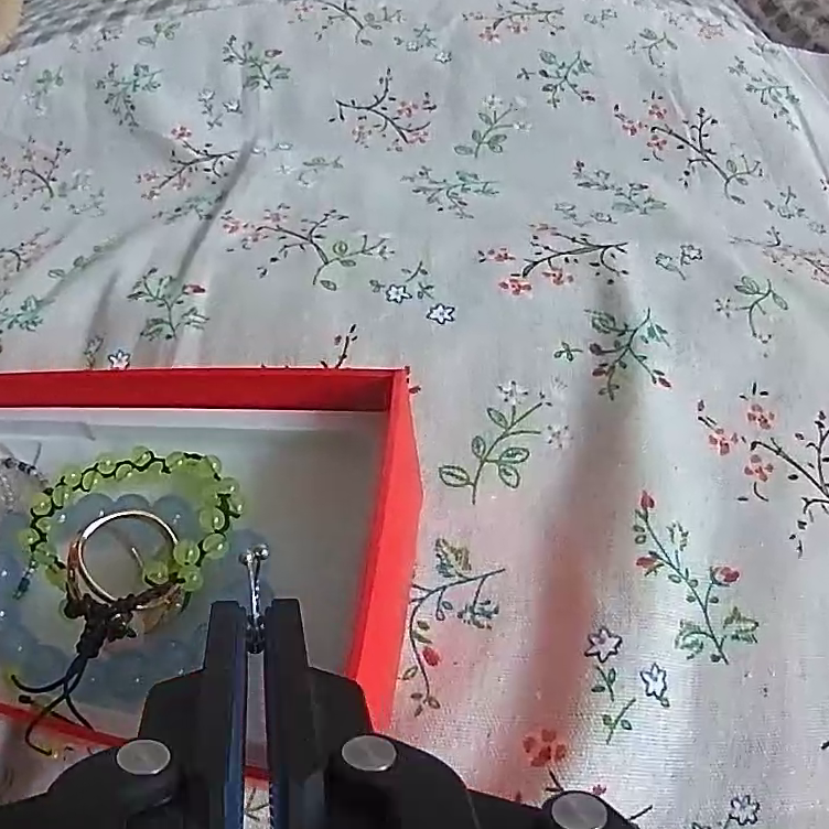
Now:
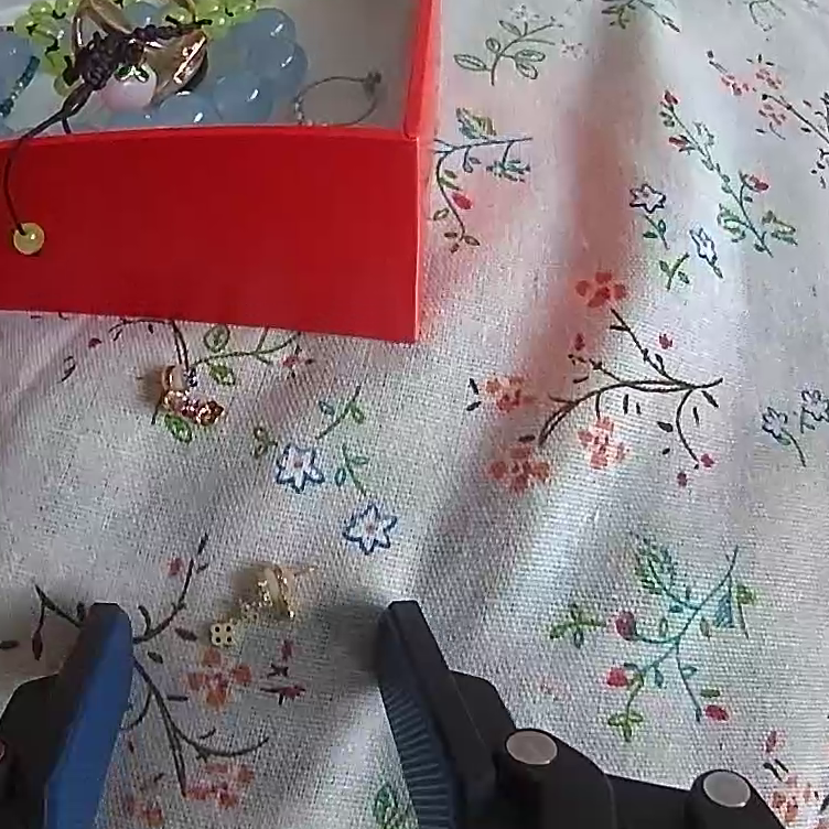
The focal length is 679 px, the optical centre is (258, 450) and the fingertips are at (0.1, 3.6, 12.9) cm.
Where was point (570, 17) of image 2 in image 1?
[559, 388]
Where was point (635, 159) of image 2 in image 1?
[599, 595]
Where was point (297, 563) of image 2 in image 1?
out of view
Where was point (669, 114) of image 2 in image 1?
[642, 525]
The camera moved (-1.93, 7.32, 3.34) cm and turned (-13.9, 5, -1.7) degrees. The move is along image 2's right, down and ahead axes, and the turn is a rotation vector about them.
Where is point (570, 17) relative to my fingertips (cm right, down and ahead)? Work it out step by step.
Match in image 1: (559, 388)
Lens distortion: too large to triangulate
Estimated depth ≈ 16.9 cm
Right of the camera ≈ 10.1 cm
Down from the camera ≈ -14.0 cm
From the fingertips = (right, down, depth) - fingertips = (10.1, -14.0, 16.9) - (0.1, 3.6, 12.9) = (10.0, -17.6, 4.0) cm
Would the fingertips close on that exact spot? no
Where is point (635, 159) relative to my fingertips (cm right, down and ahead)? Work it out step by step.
Match in image 1: (599, 595)
Lens distortion: too large to triangulate
Estimated depth ≈ 14.2 cm
Right of the camera ≈ 9.6 cm
Down from the camera ≈ -7.4 cm
From the fingertips = (right, down, depth) - fingertips = (9.6, -7.4, 14.2) - (0.1, 3.6, 12.9) = (9.5, -11.0, 1.3) cm
Would the fingertips close on that exact spot? no
